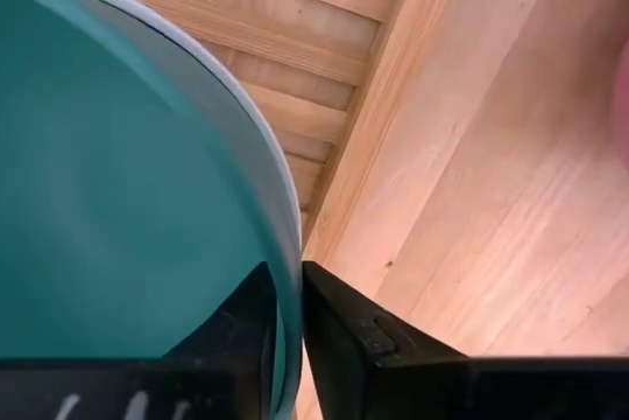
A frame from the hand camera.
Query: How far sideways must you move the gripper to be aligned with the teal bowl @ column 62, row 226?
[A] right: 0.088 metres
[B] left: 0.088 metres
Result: [B] left: 0.088 metres
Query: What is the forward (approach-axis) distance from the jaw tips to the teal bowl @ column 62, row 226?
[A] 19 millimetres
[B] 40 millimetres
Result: [B] 40 millimetres
